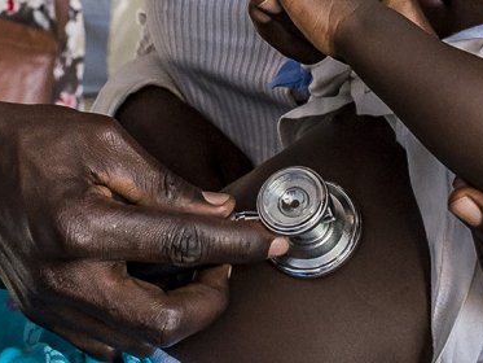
Measured from the camera, the stethoscope is 97 cm away.
Side to side, the width of the stethoscope is about 5 cm.
